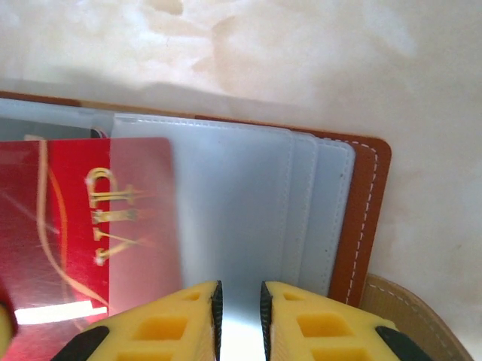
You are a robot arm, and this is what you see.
1. For alignment with the red card located at x=75, y=219, how should the TCP move across and up or down in its own frame? [centimeters] No need to be exact.
Shift 5cm to the left and 3cm up.
2. If I wanted my jaws lined up with the cover located at x=360, y=219, how far would I slide sideways? [centimeters] No need to be exact.
Should be 3cm to the right.
3. How far from the camera would you say the red card located at x=75, y=219 is? [centimeters] No need to be exact.
I'd say 9cm.
